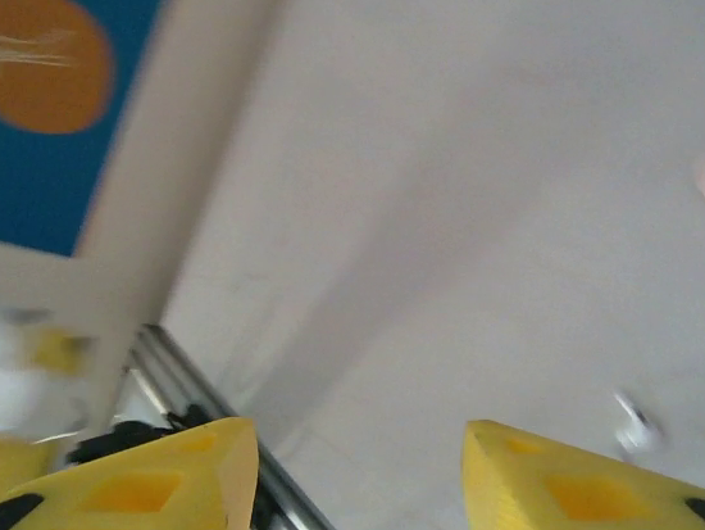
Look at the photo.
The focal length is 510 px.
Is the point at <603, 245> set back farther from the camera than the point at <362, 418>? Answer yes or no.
no
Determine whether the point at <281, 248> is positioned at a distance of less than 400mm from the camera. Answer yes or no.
no
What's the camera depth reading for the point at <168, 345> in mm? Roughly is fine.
707mm
